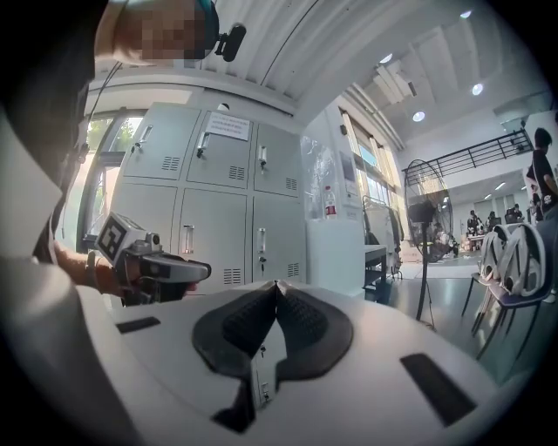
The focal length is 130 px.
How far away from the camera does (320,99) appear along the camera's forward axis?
1.128m

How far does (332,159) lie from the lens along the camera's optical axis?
1.028 meters

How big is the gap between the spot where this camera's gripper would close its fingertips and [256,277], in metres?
0.485

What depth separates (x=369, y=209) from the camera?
6.092 feet

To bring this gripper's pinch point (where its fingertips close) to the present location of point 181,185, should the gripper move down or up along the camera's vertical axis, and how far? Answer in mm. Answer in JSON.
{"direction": "up", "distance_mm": 183}

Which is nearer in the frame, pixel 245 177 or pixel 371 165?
pixel 245 177

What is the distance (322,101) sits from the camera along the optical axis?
3.758 ft

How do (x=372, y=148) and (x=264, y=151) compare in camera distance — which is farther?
(x=372, y=148)

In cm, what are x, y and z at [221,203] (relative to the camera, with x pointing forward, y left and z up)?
(52.0, 23.6, 6.2)

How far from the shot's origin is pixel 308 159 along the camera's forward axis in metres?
0.885

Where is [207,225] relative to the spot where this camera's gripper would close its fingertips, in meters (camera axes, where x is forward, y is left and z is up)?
(0.375, 0.272, 0.026)

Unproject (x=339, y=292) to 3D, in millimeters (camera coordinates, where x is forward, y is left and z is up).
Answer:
(702, -373, -454)

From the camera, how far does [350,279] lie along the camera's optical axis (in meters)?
0.765

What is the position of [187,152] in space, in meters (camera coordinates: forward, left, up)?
(0.473, 0.397, 0.291)

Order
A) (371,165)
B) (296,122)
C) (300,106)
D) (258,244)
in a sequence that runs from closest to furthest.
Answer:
(258,244) → (300,106) → (296,122) → (371,165)

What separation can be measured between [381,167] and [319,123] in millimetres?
3500

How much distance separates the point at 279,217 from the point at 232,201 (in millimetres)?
231

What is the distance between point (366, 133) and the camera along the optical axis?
370.3cm

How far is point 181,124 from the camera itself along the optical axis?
0.464 metres

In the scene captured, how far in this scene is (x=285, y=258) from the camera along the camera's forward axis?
61.7 centimetres

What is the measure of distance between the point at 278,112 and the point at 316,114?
472 mm

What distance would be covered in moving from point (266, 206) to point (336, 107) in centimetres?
307.2

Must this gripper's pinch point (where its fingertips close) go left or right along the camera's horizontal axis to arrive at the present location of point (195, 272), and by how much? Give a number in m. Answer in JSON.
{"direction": "left", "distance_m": 0.116}

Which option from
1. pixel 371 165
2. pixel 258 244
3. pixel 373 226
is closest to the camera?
pixel 258 244

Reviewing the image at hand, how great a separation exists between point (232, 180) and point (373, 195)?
3.398m

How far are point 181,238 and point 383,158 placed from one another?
19.715ft

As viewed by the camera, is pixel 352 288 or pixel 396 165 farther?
pixel 396 165
